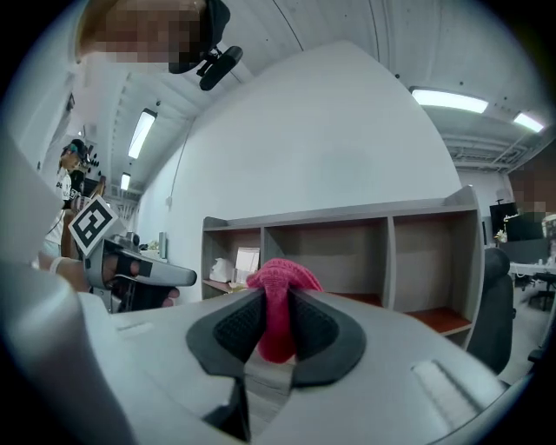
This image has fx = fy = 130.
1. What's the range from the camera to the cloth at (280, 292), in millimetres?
That's 95 mm.
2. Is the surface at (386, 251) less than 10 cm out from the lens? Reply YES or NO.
NO.
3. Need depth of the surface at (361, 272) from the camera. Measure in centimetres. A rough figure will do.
Somewhere near 34 cm.
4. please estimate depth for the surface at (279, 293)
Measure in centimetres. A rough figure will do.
About 9 cm.
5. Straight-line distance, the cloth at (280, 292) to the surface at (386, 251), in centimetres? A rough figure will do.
Somewhere around 29 cm.
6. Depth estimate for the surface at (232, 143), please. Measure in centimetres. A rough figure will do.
It's about 75 cm away.
